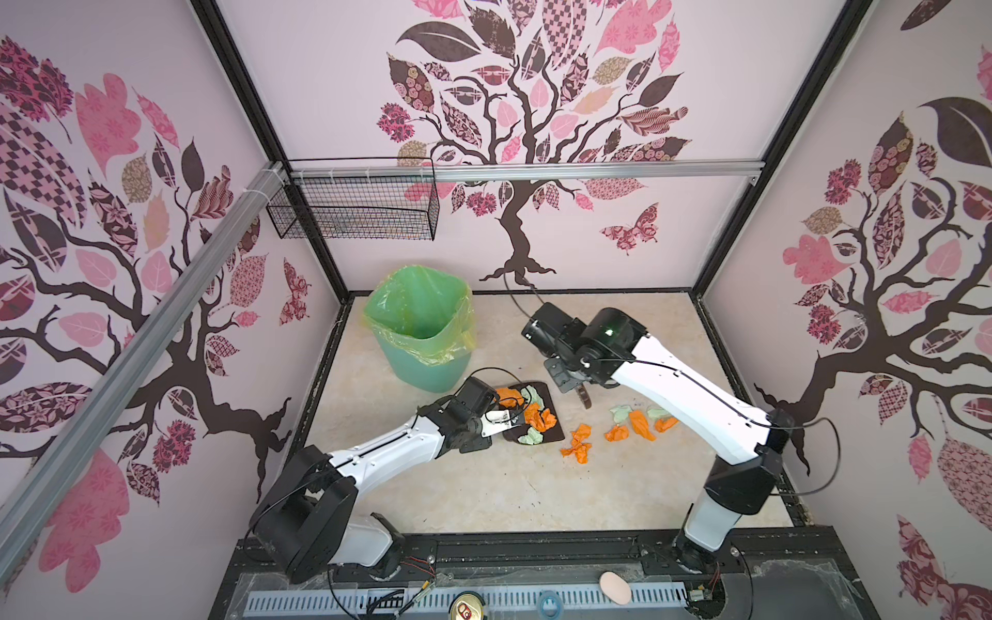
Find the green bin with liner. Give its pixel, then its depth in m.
(421, 319), 1.075 m
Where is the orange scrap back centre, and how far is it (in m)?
(578, 436), 0.901 m
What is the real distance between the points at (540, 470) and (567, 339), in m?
0.473
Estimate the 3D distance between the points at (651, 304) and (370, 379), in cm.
90.0
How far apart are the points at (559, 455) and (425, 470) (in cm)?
32.0
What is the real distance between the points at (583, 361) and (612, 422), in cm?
53.0
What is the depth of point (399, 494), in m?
0.845
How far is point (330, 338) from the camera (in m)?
1.179
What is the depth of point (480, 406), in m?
0.697
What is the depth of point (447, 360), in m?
0.840
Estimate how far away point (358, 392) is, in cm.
100.3
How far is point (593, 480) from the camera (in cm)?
86.1
